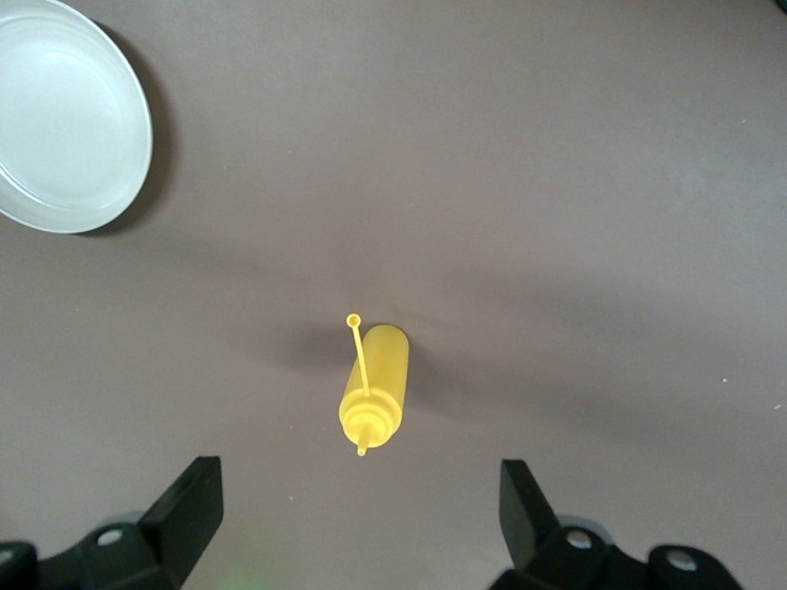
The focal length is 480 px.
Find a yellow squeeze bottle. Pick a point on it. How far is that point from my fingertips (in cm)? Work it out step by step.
Where the fingertips would meet: at (365, 470), depth ~ 16.4 cm
Yellow squeeze bottle: at (373, 402), depth ~ 34.6 cm
Ahead = object depth - fingertip depth = 34.6 - 16.4 = 18.2 cm
Right of the fingertips ~ -0.6 cm
Down from the fingertips ~ 1.7 cm
Total distance = sqrt(ahead**2 + right**2 + down**2) = sqrt(18.2**2 + (-0.6)**2 + 1.7**2) = 18.3 cm
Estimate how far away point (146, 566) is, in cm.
9.6
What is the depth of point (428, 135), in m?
0.423
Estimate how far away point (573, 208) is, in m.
0.435
